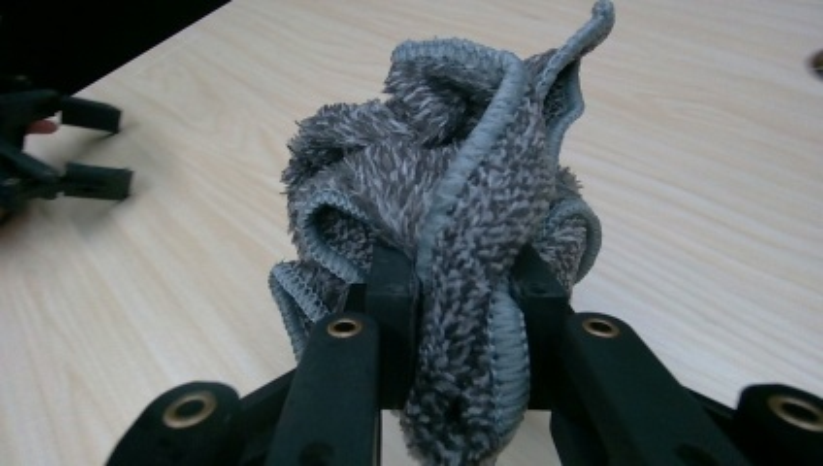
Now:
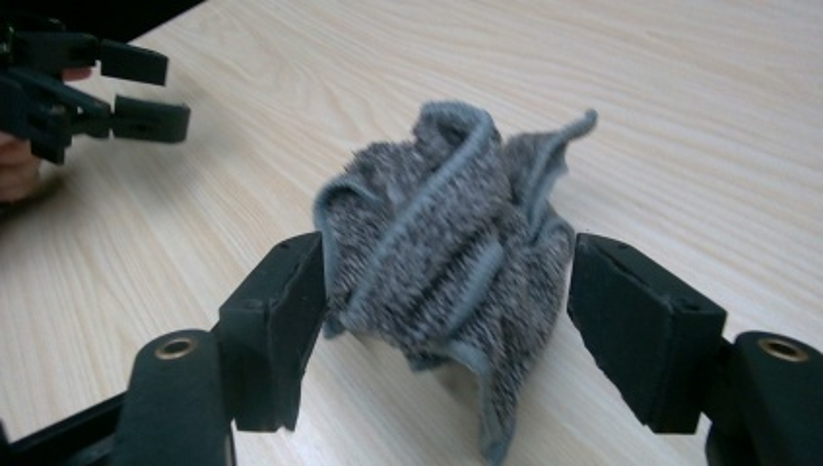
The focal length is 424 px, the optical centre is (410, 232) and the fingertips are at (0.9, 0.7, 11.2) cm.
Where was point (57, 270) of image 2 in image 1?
[8, 317]
